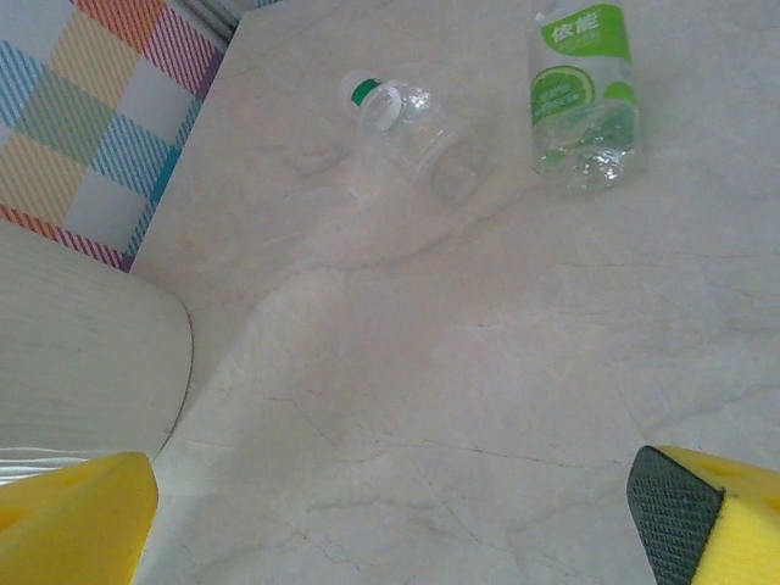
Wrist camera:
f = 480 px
Q1. Which horizontal direction in the image must a gripper holding the green label at pixel (x=584, y=93) go to deliver it to the green cap at pixel (x=365, y=92), left or right?
A1. left

Q2. Does a tool sliding straight from the green cap at pixel (x=365, y=92) to the green label at pixel (x=584, y=93) move toward the image's right edge?
A2. yes

Q3. After turning this image 90 degrees to the left, is the bin at pixel (x=85, y=347) in the top or bottom half?
A3. bottom

Q4. Which side, left or right, should the arm veer to deliberately nudge the bin at pixel (x=85, y=347)?
A4. left

